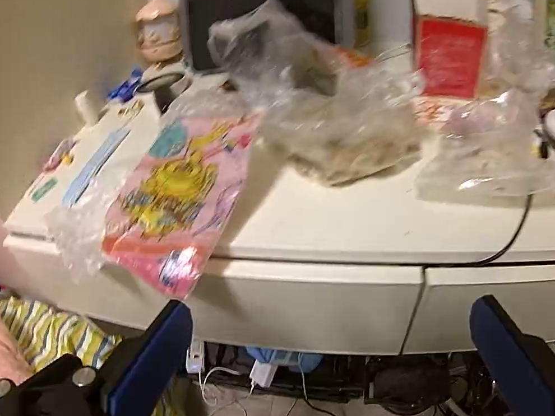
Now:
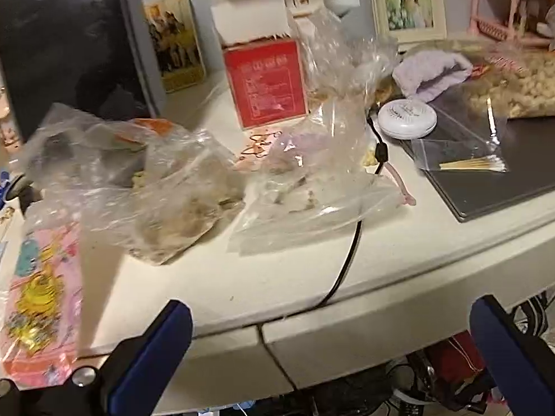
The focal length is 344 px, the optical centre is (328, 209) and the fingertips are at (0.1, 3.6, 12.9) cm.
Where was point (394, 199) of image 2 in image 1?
[554, 191]
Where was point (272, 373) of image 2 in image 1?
[400, 324]
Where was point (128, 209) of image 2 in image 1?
[323, 117]
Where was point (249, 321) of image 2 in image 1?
[418, 259]
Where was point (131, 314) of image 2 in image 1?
[288, 224]
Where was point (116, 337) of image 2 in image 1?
[265, 244]
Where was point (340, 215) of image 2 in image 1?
[511, 190]
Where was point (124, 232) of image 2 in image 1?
[313, 139]
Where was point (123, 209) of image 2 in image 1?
[318, 116]
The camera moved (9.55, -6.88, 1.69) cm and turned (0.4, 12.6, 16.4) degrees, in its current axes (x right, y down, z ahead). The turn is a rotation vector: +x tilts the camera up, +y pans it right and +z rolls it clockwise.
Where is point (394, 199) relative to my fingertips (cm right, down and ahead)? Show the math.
Match in image 1: (554, 191)
Lens distortion: too large to triangulate
Depth ~ 36.4 cm
Right of the camera = (x - centre x) * depth / focal length = (394 - 328) * 36.4 / 344 = 7.0 cm
Down from the camera = (y - centre y) * depth / focal length = (199 - 209) * 36.4 / 344 = -1.1 cm
From the fingertips = (right, down, depth) - fingertips = (7.0, -1.1, 36.4) - (0.1, 3.6, 12.9) = (6.9, -4.7, 23.5) cm
Between the fingers? no
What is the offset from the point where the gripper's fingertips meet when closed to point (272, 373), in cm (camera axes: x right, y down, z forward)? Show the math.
Match in image 1: (400, 324)
Lens distortion: too large to triangulate
Depth ~ 34.4 cm
Right of the camera ~ -6.1 cm
Down from the camera ~ 18.1 cm
From the fingertips = (right, down, depth) - fingertips = (-6.1, 18.1, 34.4) - (0.1, 3.6, 12.9) = (-6.2, 14.5, 21.5) cm
Between the fingers? no
